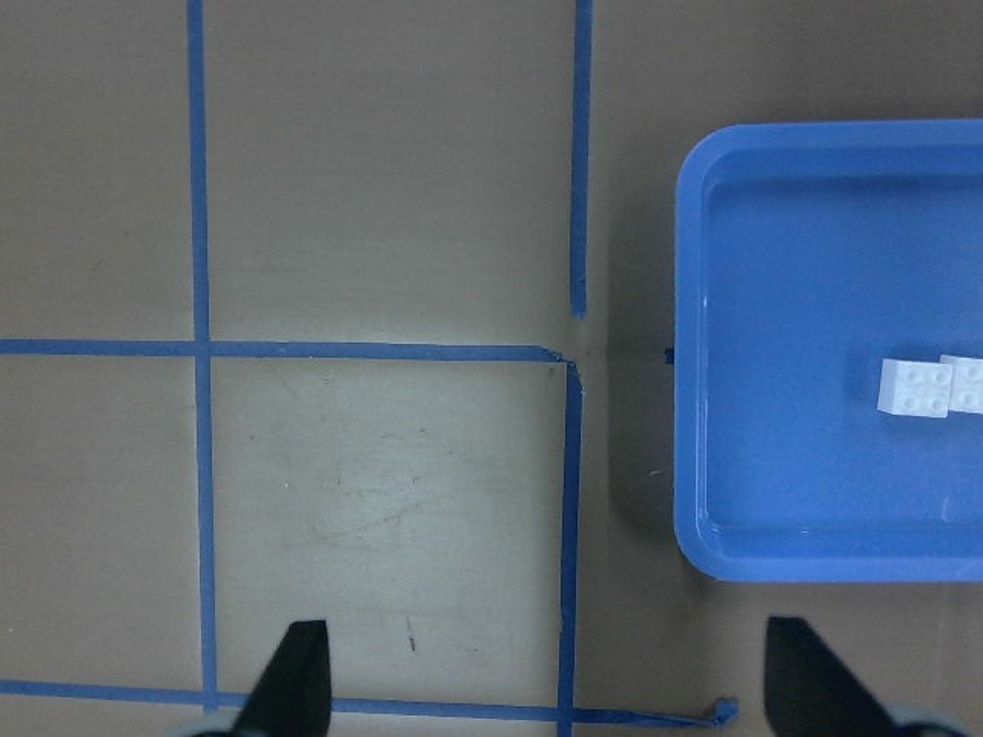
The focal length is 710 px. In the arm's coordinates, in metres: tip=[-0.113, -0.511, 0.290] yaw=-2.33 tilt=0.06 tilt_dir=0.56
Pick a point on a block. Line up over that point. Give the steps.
Block: pixel (916, 387)
Going straight down, the gripper lands at: (542, 418)
Error right in the image ~ 0.220 m
Error up in the image ~ 0.021 m
Image right, in the arm's axes = (cos(yaw), sin(yaw)) = (cos(-2.33), sin(-2.33)) = (-0.688, -0.725)
Image up, in the arm's axes = (-sin(yaw), cos(yaw)) = (0.725, -0.688)
Move = error right * image right + error up * image up = 0.220 * (-0.688, -0.725) + 0.021 * (0.725, -0.688) = (-0.136, -0.174) m
Goal = tip + move = (-0.113, -0.511) + (-0.136, -0.174) = (-0.249, -0.685) m
Length of the move = sqrt((-0.136)**2 + (-0.174)**2) = 0.221 m
Lined up before the move (within 0.02 m)? 0.221 >= 0.02, so no
